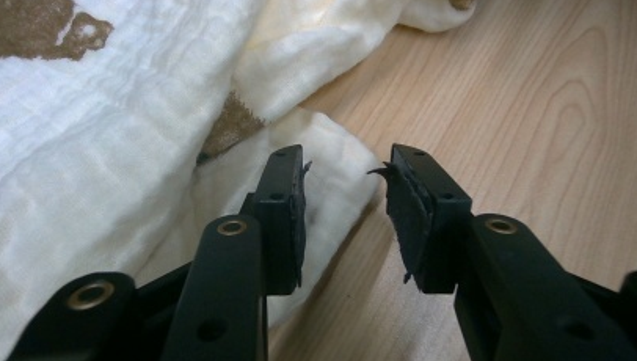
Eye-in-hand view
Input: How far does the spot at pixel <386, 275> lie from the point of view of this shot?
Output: 10.4 cm
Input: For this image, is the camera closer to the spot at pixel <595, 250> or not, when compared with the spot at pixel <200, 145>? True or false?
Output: false
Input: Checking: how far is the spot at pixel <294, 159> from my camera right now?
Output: 8.9 cm
